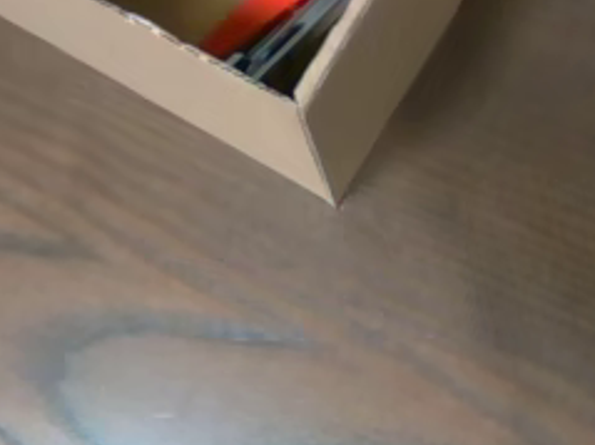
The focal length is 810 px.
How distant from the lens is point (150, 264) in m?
0.296

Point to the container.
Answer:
(354, 73)

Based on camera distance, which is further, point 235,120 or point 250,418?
point 250,418

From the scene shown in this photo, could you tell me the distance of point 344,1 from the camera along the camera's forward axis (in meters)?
0.285

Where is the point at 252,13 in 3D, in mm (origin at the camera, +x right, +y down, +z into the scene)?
(-15, -71, 285)

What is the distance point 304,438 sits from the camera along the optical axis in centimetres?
27.6

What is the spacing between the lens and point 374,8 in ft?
0.667

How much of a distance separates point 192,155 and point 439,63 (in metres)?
0.096

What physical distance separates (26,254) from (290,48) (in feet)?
0.406

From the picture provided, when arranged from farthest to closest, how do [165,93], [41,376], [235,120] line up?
[41,376] > [165,93] > [235,120]

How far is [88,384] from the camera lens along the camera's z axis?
11.41 inches

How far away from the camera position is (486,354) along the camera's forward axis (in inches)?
10.80

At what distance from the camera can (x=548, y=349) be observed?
10.71 inches

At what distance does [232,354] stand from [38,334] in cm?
7.4

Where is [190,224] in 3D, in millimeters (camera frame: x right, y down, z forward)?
(-39, 1, 297)

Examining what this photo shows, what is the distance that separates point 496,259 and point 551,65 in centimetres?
7.3

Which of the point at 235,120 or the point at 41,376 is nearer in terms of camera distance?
the point at 235,120

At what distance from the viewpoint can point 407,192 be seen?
29.0 cm
